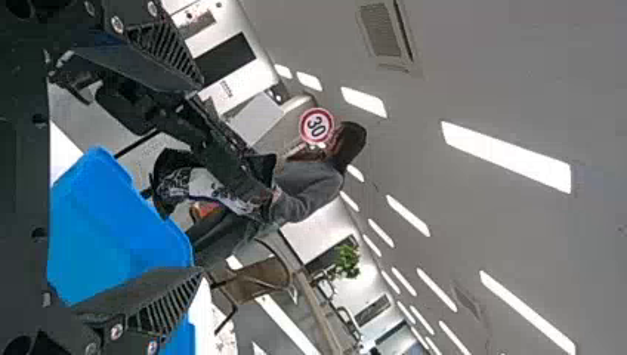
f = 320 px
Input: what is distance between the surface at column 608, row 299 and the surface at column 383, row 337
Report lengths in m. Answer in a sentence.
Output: Measured in 3D, the distance from the surface at column 608, row 299 to the surface at column 383, row 337 is 5.72 meters.
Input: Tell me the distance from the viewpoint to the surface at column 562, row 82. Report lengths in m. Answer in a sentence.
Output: The camera sees the surface at column 562, row 82 at a depth of 1.97 meters.
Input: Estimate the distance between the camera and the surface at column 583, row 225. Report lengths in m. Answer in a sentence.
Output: The camera is separated from the surface at column 583, row 225 by 2.46 meters.
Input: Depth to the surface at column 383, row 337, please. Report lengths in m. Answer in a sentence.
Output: In camera coordinates, the surface at column 383, row 337 has a depth of 7.57 meters.
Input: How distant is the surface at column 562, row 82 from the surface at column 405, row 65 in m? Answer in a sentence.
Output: Taking depth into account, the surface at column 405, row 65 and the surface at column 562, row 82 are 1.55 meters apart.
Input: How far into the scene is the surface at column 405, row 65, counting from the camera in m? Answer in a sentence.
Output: In this image, the depth of the surface at column 405, row 65 is roughly 3.29 meters.
